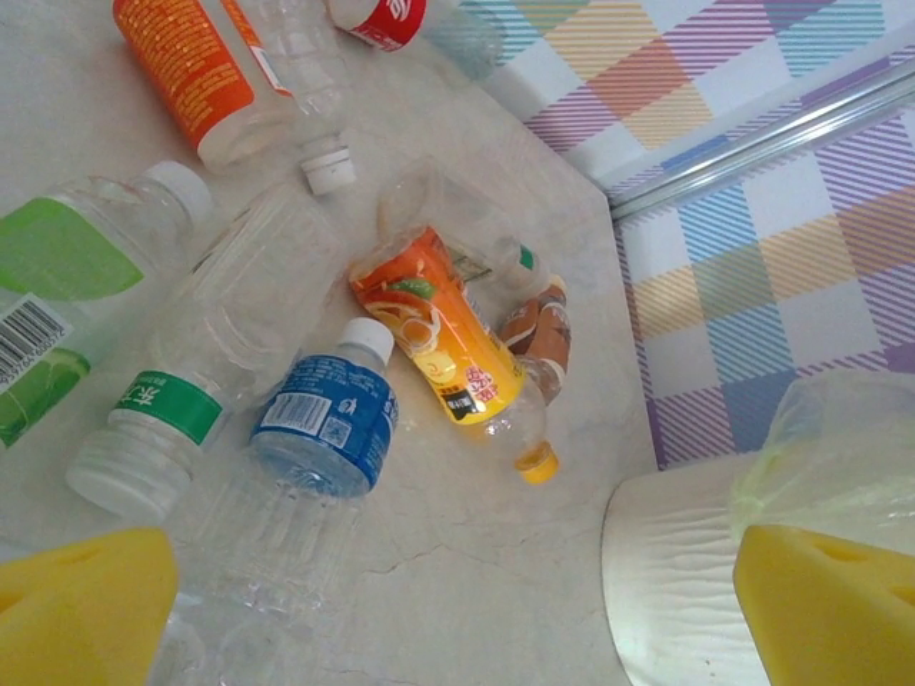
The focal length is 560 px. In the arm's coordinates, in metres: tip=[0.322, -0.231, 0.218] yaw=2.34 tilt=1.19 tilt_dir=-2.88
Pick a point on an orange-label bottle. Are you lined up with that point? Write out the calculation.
Orange-label bottle: pixel (411, 292)
Where the gripper would land if lowered straight down: (37, 604)
Offset right in the picture ~ 0.127 m
Offset up in the picture ~ 0.174 m
Picture right, in the arm's axes = (cos(yaw), sin(yaw)) = (cos(2.34), sin(2.34)) = (-0.696, 0.718)
Picture up, in the arm's axes = (-sin(yaw), cos(yaw)) = (-0.718, -0.696)
Move = offset right * picture right + offset up * picture up = 0.127 * (-0.696, 0.718) + 0.174 * (-0.718, -0.696) = (-0.213, -0.030) m
New position = tip + move = (0.322, -0.231) + (-0.213, -0.030) = (0.109, -0.261) m
Distance to move = sqrt((-0.213)**2 + (-0.030)**2) = 0.215 m
Lined up (within 0.02 m)? 0.215 >= 0.02, so no
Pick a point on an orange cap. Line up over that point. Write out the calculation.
Orange cap: pixel (538, 465)
Where the gripper would land if lowered straight down: (37, 604)
Offset right in the picture ~ 0.274 m
Offset up in the picture ~ 0.102 m
Picture right, in the arm's axes = (cos(yaw), sin(yaw)) = (cos(2.34), sin(2.34)) = (-0.696, 0.718)
Picture up, in the arm's axes = (-sin(yaw), cos(yaw)) = (-0.718, -0.696)
Move = offset right * picture right + offset up * picture up = 0.274 * (-0.696, 0.718) + 0.102 * (-0.718, -0.696) = (-0.264, 0.126) m
New position = tip + move = (0.322, -0.231) + (-0.264, 0.126) = (0.058, -0.105) m
Distance to move = sqrt((-0.264)**2 + 0.126**2) = 0.293 m
Lined up already (within 0.02 m)? 0.293 >= 0.02, so no
